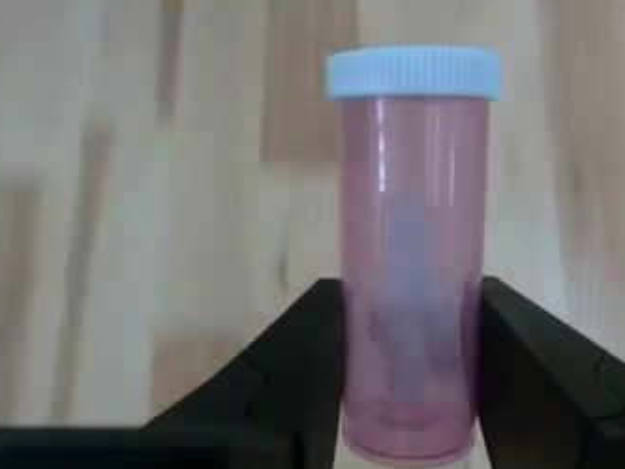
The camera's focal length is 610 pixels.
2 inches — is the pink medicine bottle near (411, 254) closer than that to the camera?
no
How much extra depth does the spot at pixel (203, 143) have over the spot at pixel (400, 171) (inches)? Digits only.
8.1
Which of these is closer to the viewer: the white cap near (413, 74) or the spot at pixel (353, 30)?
white cap near (413, 74)
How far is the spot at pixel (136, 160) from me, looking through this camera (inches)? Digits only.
11.6
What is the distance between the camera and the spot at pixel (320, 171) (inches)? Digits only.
11.1
